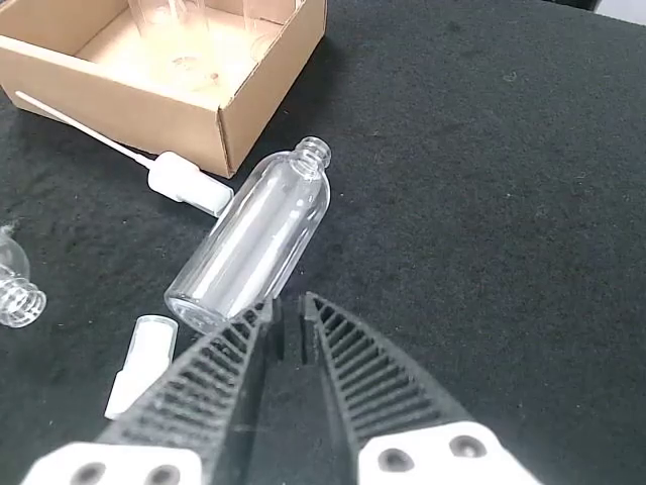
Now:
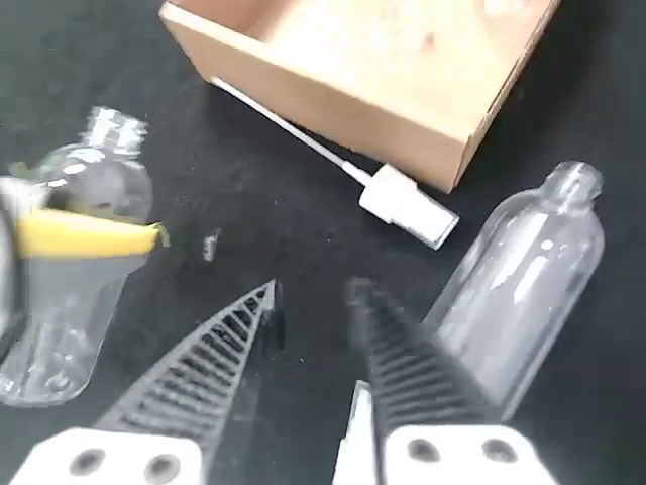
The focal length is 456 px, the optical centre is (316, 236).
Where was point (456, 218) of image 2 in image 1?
[231, 191]
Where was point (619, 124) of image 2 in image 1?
[353, 125]
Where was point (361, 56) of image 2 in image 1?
[160, 88]
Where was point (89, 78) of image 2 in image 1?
out of view
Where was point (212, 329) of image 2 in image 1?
on the gripper
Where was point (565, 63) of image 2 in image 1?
[314, 89]
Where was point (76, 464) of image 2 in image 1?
on the gripper
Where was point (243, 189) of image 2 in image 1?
[45, 189]
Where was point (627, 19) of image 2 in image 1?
[356, 61]
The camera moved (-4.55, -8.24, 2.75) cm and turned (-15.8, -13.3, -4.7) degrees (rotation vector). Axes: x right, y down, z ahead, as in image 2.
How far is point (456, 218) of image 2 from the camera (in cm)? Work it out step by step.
Match in image 1: (231, 191)
Lens distortion: small
Corrected for the turn = (231, 191) rotated by (15.8, 13.3, 4.7) degrees = (346, 55)
Shift in y = 55 − 218 = -163 px
Pixels from centre = 55 − 236 = -181 px
Depth = (focal length × move down − pixels from centre × move ahead) ÷ shift = (456 × (-8.24) − (-181) × 2.75) ÷ (-163) = (-3757.44 − (-497.75)) ÷ (-163) = -3259.69 ÷ (-163) = 20.0 cm
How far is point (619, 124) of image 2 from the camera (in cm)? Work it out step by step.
Match in image 1: (353, 125)
Lens distortion: small
Corrected for the turn = (353, 125) rotated by (15.8, 13.3, 4.7) degrees = (492, -24)
Shift in y = -24 − 124 = -148 px
Pixels from centre = -24 − 236 = -260 px
Depth = (focal length × move down − pixels from centre × move ahead) ÷ shift = (456 × (-8.24) − (-260) × 2.75) ÷ (-148) = (-3757.44 − (-715)) ÷ (-148) = -3042.44 ÷ (-148) = 20.6 cm
